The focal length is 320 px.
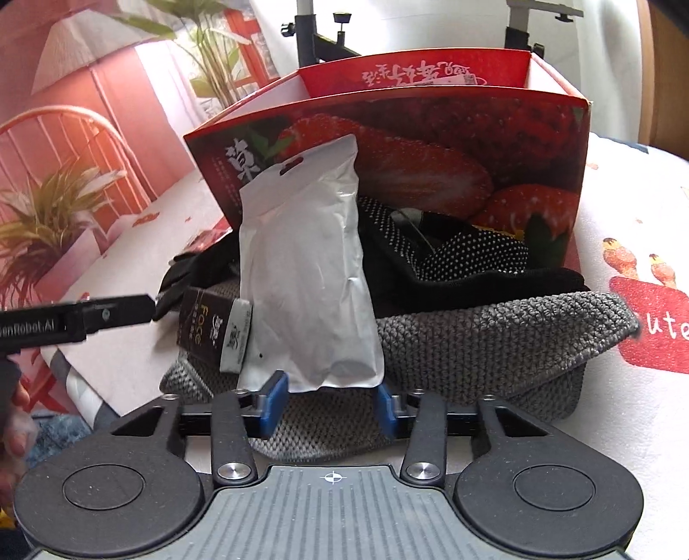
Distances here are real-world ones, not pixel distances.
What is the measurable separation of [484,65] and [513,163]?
221 mm

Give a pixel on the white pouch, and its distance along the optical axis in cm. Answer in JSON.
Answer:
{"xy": [308, 276], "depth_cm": 16.9}

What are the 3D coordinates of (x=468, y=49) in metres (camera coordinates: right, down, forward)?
(0.153, -0.276, 0.246)

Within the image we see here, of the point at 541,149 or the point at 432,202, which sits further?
the point at 432,202

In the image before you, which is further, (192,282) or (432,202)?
(192,282)

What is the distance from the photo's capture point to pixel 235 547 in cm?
3.7

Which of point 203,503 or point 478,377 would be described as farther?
point 478,377

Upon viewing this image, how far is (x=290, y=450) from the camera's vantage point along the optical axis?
0.162 m

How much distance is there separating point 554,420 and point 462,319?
0.263 feet

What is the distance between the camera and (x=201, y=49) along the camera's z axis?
0.498 metres

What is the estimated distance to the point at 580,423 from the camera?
0.122m

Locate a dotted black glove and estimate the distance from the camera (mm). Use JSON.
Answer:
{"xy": [474, 254], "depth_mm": 163}

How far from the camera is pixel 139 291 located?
0.327 meters

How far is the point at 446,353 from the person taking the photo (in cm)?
13.3

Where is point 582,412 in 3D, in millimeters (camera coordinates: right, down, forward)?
(137, 60, 126)

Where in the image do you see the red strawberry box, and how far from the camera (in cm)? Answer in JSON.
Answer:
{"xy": [431, 142], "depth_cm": 16.3}

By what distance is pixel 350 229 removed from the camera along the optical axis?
6.37 inches

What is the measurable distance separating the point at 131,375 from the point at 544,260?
13.55 inches

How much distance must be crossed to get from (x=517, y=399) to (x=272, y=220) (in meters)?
0.173

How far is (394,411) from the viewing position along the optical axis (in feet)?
0.303
